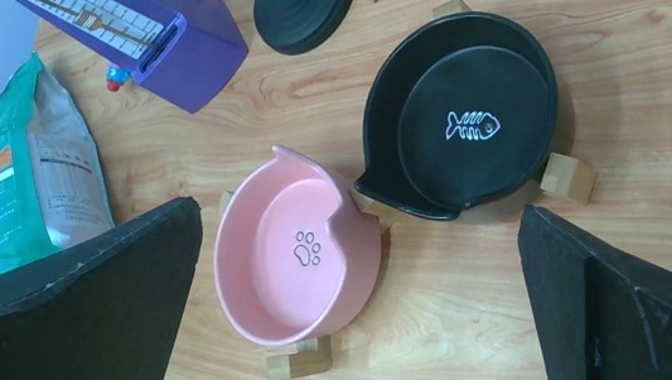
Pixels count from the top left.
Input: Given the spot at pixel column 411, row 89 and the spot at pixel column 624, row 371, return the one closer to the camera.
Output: the spot at pixel column 624, row 371
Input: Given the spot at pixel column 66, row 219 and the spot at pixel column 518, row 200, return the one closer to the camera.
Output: the spot at pixel column 518, row 200
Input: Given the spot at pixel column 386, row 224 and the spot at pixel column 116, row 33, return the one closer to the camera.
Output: the spot at pixel column 386, row 224
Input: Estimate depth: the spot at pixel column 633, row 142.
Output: 29.6 cm
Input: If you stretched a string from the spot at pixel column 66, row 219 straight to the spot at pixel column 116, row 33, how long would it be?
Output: 18.4 cm
